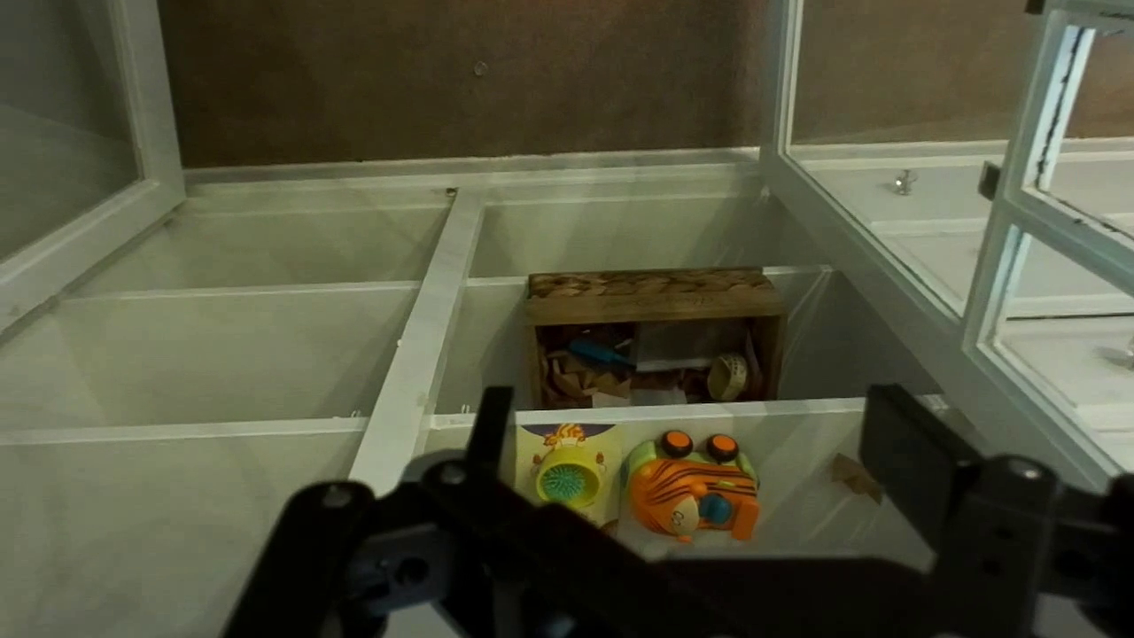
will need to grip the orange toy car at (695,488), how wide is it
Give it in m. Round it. 0.12 m
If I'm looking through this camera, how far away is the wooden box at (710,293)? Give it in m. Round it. 0.76 m
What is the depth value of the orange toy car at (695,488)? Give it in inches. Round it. 22 in
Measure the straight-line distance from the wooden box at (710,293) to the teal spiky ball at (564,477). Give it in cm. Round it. 29 cm
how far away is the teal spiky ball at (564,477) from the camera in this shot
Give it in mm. 594 mm
